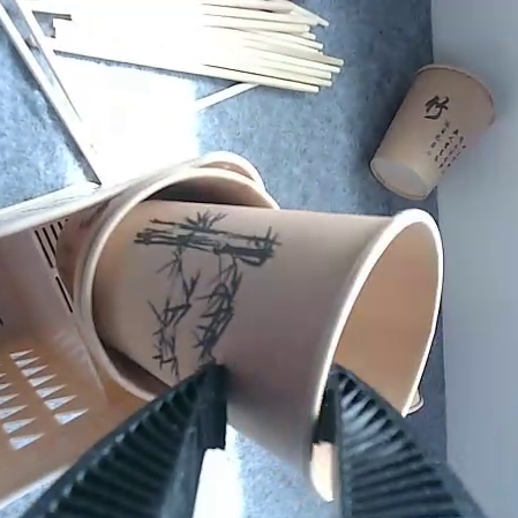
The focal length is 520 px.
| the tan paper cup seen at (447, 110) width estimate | 5.8 cm |
